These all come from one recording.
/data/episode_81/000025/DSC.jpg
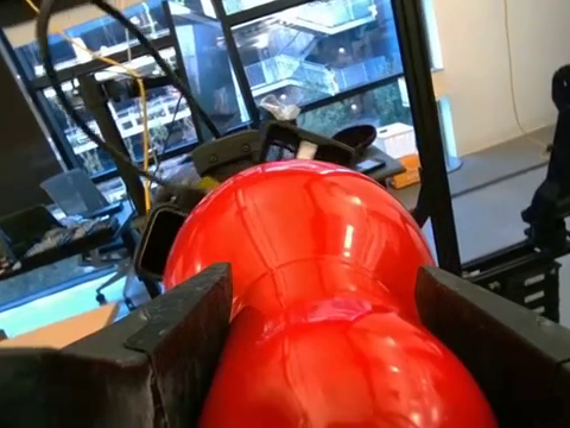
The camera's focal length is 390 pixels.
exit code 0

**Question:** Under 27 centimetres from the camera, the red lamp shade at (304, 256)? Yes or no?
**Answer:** Yes

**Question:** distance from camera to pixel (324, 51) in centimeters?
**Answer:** Roughly 311 centimetres

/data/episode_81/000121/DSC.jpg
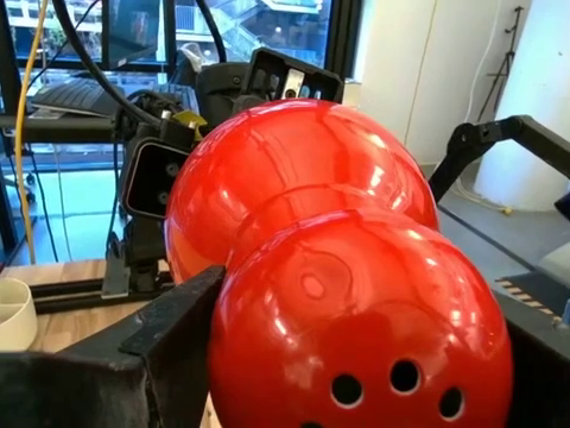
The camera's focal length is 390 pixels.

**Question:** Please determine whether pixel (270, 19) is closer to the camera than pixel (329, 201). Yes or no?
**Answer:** No

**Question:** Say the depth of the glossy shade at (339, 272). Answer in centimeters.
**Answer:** Roughly 7 centimetres

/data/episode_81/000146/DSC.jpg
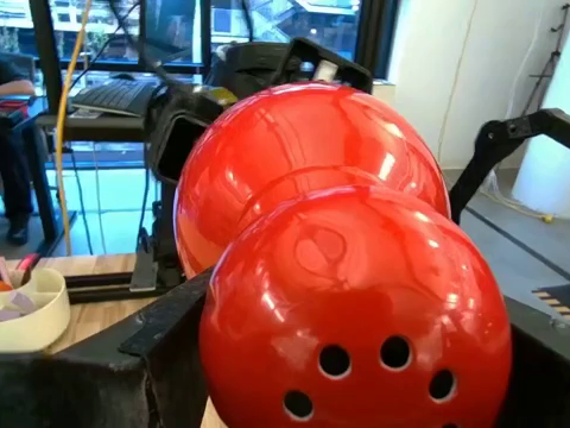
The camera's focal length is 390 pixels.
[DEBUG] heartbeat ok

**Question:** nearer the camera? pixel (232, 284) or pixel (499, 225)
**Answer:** Pixel (232, 284)

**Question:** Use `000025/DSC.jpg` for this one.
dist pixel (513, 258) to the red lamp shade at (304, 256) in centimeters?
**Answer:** Roughly 85 centimetres

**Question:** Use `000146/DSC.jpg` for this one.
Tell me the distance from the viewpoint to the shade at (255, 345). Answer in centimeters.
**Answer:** Roughly 7 centimetres

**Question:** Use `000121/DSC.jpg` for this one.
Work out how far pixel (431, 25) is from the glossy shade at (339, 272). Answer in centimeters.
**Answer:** Roughly 354 centimetres

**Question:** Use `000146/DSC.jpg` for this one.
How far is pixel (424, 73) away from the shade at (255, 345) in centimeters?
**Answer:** Roughly 338 centimetres

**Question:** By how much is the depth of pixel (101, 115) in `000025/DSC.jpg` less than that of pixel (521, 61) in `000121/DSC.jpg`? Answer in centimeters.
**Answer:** 190 centimetres

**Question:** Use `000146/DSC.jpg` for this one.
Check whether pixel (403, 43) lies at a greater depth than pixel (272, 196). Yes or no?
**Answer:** Yes

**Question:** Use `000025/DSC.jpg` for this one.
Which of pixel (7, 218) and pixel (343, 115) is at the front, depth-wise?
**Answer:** Pixel (7, 218)

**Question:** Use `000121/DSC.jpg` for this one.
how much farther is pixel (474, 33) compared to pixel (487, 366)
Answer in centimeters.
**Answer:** Roughly 318 centimetres

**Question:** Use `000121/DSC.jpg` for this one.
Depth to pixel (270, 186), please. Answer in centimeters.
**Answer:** Roughly 12 centimetres

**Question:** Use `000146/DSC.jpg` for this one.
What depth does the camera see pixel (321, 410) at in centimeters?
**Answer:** Roughly 6 centimetres

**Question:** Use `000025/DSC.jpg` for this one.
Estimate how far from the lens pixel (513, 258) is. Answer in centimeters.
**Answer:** Roughly 81 centimetres

